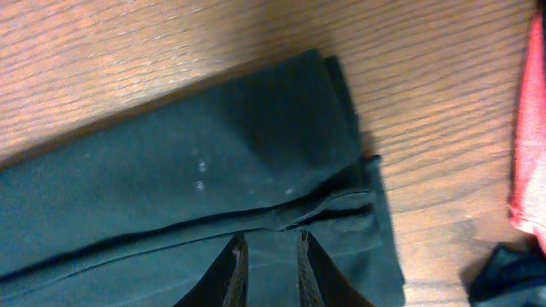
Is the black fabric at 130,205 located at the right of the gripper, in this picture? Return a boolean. false
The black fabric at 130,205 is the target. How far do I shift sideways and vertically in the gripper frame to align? Move the gripper 79 millimeters to the left and 20 millimeters down.
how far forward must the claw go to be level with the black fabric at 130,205 Estimated 56 millimeters.
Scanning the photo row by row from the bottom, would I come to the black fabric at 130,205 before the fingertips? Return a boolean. False.
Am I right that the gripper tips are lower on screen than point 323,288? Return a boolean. False.
